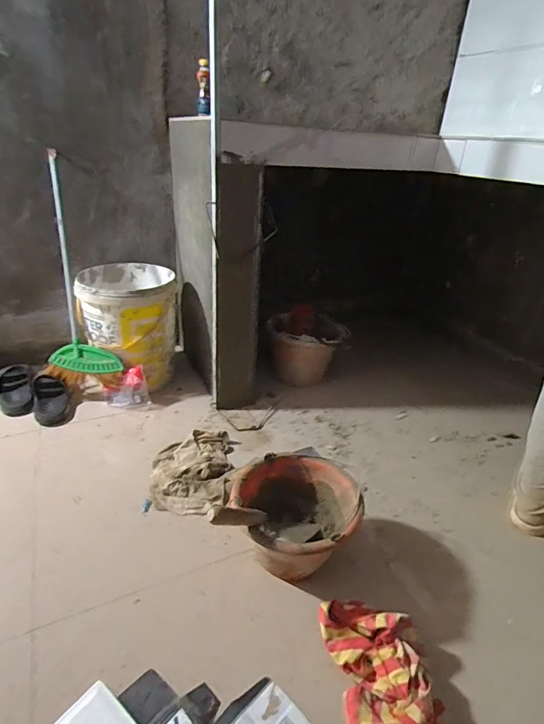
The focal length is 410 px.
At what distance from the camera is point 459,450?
4.026ft

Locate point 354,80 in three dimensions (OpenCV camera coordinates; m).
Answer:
(0.301, -1.034, 1.506)

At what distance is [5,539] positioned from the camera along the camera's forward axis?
88.9 centimetres

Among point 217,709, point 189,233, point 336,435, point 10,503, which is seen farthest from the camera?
point 189,233

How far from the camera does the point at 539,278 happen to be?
1556 millimetres

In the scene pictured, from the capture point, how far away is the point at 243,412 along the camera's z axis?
50.72 inches

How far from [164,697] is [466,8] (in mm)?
2194

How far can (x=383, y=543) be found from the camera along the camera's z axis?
930 millimetres

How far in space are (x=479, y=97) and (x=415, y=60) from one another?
0.282 metres

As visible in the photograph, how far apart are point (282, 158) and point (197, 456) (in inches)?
31.19

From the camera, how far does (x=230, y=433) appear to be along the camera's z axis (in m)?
1.197

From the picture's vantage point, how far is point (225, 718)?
2.010 ft

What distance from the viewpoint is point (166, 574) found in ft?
2.692

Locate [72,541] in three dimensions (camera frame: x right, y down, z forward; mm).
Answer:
(-421, 378, 867)

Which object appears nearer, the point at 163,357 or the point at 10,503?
the point at 10,503

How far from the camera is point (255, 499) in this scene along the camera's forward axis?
869mm

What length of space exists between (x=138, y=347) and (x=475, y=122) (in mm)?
1529

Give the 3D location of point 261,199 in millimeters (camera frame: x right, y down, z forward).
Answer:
(-26, -421, 1064)

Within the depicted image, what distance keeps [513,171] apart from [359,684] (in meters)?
1.159

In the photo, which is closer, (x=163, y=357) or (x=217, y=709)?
(x=217, y=709)

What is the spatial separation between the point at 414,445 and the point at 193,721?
87.2 centimetres

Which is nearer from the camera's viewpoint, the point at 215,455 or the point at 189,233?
the point at 215,455

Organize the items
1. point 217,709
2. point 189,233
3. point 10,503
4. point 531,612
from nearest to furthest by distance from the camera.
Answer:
point 217,709, point 531,612, point 10,503, point 189,233
